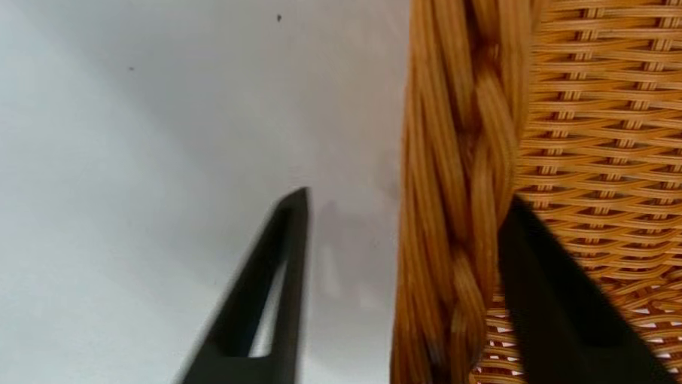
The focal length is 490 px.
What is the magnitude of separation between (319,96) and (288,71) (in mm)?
11

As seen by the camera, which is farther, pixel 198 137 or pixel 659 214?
pixel 659 214

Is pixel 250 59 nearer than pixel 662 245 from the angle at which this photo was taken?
Yes

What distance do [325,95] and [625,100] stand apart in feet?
0.307

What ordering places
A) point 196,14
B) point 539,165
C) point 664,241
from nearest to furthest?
point 196,14 < point 539,165 < point 664,241

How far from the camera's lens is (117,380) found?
178 millimetres

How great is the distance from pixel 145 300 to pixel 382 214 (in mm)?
86

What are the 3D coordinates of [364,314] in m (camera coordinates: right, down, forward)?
(0.009, 0.047, 0.183)

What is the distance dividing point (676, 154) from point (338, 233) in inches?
4.66

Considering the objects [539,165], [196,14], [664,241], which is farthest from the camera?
[664,241]

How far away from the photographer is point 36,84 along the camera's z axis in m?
0.136

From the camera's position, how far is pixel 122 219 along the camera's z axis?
15.4 cm

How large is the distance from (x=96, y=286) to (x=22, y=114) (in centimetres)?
5.8

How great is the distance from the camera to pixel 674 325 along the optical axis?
0.604ft

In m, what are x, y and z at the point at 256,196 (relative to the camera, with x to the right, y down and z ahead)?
(-0.027, 0.002, 0.158)

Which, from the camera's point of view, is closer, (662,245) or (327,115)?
(327,115)

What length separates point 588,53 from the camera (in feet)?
0.468

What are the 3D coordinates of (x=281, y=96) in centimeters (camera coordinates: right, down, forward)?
(-1.7, -2.8, 14.7)

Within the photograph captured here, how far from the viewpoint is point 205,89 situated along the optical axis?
0.143 meters

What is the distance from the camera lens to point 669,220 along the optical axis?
0.559ft

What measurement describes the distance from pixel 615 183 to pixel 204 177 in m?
0.136

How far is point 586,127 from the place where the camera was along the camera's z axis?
151 mm

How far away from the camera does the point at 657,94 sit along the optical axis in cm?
15.0
